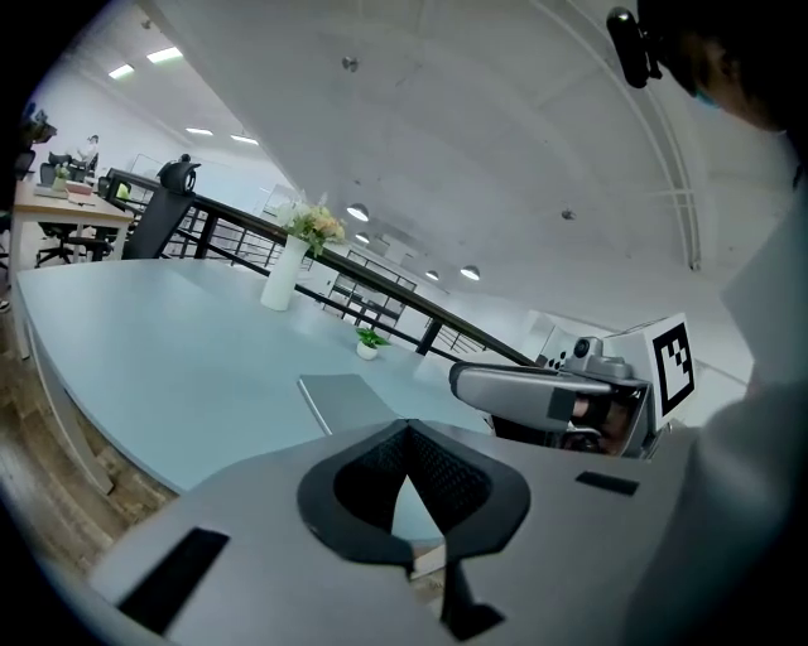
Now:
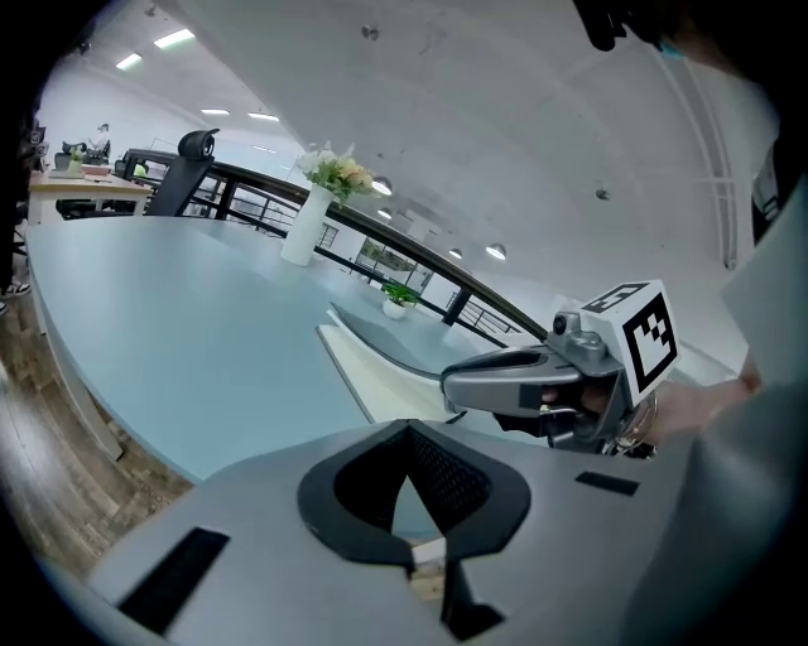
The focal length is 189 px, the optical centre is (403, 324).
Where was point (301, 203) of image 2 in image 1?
[279, 243]
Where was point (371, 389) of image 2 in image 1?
hidden
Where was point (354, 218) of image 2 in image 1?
[329, 258]
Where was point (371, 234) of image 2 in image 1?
[345, 271]
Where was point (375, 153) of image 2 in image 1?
[352, 179]
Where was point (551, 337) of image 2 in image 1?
moved
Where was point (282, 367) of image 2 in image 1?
[274, 427]
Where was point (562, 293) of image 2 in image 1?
[534, 308]
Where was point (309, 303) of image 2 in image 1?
[290, 357]
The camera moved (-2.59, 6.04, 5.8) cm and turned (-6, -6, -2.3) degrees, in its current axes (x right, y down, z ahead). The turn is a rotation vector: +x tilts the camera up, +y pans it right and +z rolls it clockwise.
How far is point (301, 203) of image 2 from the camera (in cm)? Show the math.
Same point in image 1: (279, 243)
Lens distortion: too large to triangulate
Estimated depth ≈ 75.2 cm
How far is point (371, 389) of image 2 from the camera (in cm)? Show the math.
Same point in image 1: hidden, so can't triangulate
Estimated depth ≈ 21.1 cm
